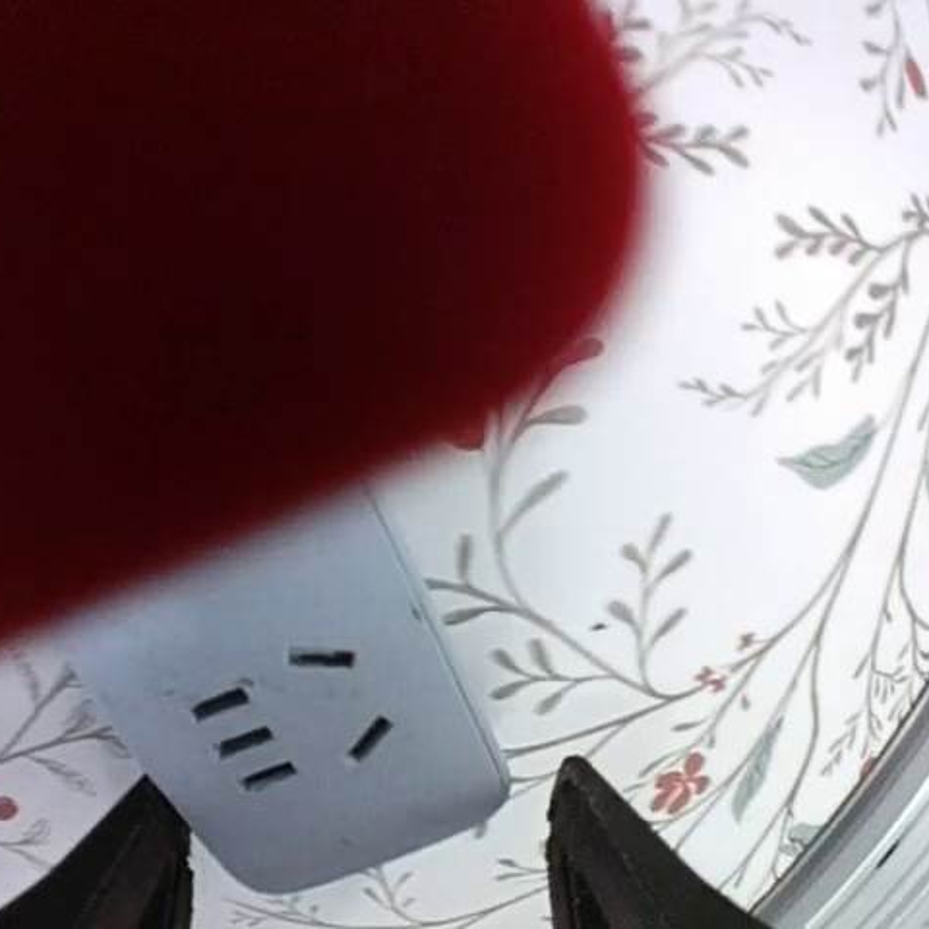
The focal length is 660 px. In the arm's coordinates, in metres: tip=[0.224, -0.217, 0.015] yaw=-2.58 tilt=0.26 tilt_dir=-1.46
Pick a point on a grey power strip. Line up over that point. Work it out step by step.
Grey power strip: pixel (279, 682)
Where the gripper would land: (372, 796)
Error right in the picture ≈ -0.013 m
Error up in the picture ≈ 0.028 m
Picture right, in the arm's axes = (cos(yaw), sin(yaw)) = (cos(-2.58), sin(-2.58)) = (-0.846, -0.533)
Picture up, in the arm's axes = (-sin(yaw), cos(yaw)) = (0.533, -0.846)
Move = error right * picture right + error up * picture up = -0.013 * (-0.846, -0.533) + 0.028 * (0.533, -0.846) = (0.026, -0.017) m
New position = tip + move = (0.224, -0.217) + (0.026, -0.017) = (0.250, -0.234) m
Distance to move = sqrt(0.026^2 + (-0.017)^2) = 0.031 m
Lined up to begin with (within 0.02 m)? 0.031 >= 0.02, so no
